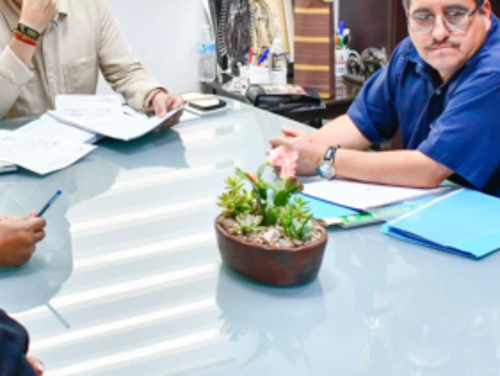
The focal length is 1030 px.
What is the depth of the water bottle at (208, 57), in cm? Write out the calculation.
Edges: (207, 24), (207, 84)
True span ~ 22.8 cm
Span in the image = 84 - 24 = 60 px
Depth = focal length * true span / span in the image = 1030 * 22.8 / 60 = 391.4 cm
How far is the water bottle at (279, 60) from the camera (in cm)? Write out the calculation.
Edges: (279, 35), (279, 85)
True span ~ 19.1 cm
Span in the image = 85 - 35 = 50 px
Depth = focal length * true span / span in the image = 1030 * 19.1 / 50 = 393.5 cm
